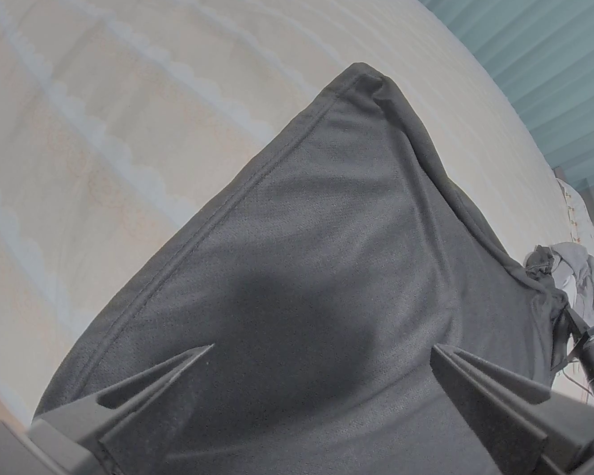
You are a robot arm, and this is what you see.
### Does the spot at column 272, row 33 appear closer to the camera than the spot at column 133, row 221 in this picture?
no

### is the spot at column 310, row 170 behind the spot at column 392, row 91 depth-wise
no

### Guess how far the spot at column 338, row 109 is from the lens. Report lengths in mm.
Around 186mm.

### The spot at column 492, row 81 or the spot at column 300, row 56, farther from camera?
The spot at column 492, row 81 is farther.

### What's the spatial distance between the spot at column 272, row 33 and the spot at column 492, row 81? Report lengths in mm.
I'd say 1082mm.

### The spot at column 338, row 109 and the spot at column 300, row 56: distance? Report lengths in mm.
~76mm

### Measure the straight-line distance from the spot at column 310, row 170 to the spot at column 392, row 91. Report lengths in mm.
Roughly 143mm in a straight line.

